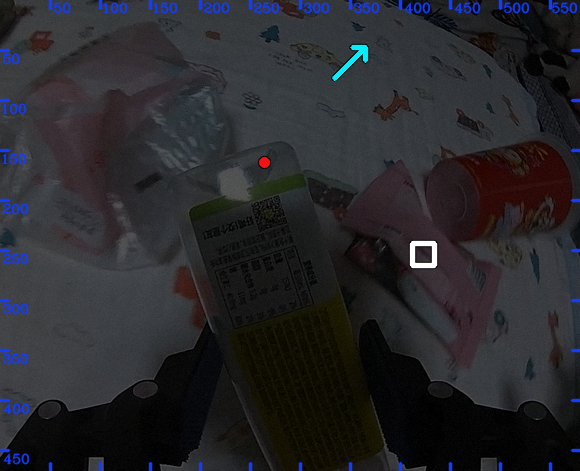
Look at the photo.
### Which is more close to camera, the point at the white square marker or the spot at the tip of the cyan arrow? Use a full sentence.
Weighing the point at the white square marker against the spot at the tip of the cyan arrow for camera distance, the nearer is the point at the white square marker.

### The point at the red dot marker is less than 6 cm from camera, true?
no

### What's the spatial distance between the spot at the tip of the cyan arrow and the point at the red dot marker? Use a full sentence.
Measured point to point, the spot at the tip of the cyan arrow and the point at the red dot marker are 26.2 cm apart.

